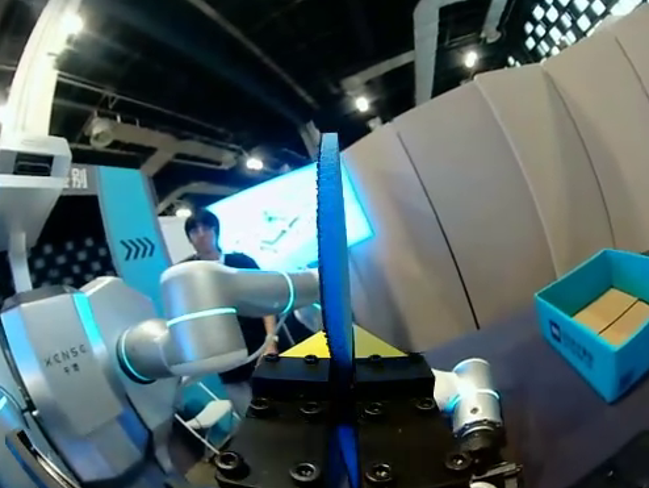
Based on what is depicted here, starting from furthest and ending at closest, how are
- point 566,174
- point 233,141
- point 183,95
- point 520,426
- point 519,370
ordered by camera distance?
point 233,141, point 183,95, point 566,174, point 519,370, point 520,426

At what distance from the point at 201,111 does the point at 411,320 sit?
4768 mm

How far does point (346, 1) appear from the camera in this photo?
9.707 ft

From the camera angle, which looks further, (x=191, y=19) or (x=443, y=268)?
(x=191, y=19)

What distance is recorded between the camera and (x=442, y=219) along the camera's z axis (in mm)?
1767

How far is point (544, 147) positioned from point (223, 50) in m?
4.198

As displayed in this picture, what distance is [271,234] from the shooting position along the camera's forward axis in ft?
6.122

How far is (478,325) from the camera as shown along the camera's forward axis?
177.3cm

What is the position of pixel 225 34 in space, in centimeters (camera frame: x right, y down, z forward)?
(-148.7, -291.4, 292.0)

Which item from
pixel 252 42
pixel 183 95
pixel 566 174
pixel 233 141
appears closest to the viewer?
pixel 566 174

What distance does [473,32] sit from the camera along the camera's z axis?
140.82 inches

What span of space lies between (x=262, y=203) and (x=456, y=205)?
4.354 ft

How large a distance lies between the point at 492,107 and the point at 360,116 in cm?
450.5

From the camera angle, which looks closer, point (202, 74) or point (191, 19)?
point (191, 19)

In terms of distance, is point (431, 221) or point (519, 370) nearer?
point (519, 370)

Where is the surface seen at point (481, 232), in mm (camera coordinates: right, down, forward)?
(1047, -67, 1640)

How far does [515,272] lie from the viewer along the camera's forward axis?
1.559 metres

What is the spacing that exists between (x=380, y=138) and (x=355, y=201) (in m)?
0.501

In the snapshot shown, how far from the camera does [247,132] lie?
525.3 cm

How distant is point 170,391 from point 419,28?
546.8 cm

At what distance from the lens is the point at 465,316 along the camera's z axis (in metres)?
1.810

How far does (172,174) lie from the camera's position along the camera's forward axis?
5.291 m

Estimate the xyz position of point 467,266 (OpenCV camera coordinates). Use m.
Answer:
(0.985, 0.168, 1.741)
